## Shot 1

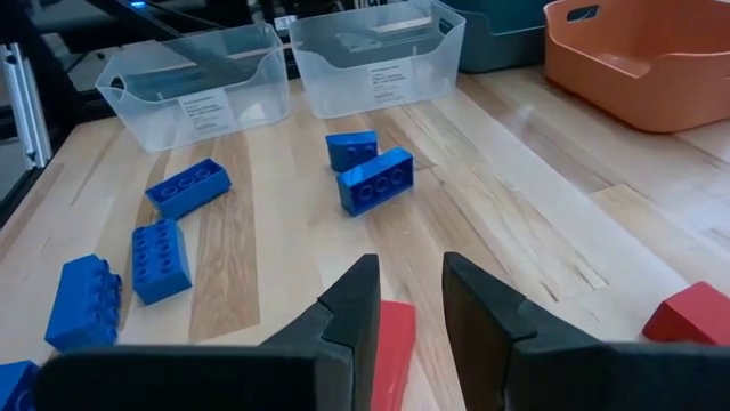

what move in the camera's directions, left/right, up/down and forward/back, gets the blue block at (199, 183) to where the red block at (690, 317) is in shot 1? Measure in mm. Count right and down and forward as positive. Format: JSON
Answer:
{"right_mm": 308, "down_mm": 76, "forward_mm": -144}
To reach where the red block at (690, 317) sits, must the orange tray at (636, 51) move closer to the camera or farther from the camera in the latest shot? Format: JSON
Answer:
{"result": "closer"}
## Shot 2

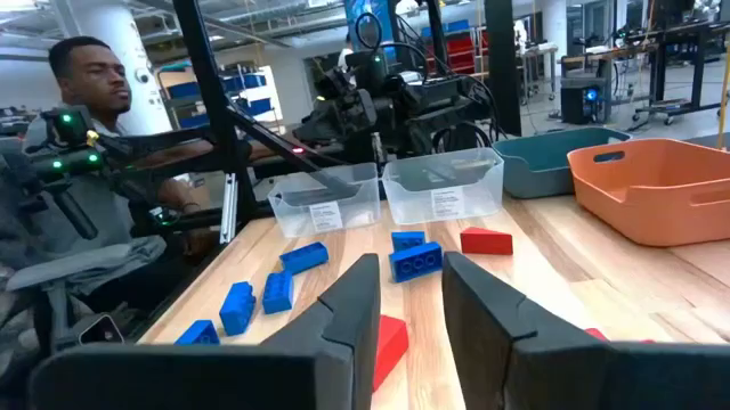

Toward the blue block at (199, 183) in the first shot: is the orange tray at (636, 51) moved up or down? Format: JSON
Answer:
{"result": "down"}
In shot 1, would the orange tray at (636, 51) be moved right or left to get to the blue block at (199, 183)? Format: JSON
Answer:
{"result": "left"}
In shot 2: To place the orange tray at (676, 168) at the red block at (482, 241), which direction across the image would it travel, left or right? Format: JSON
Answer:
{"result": "left"}
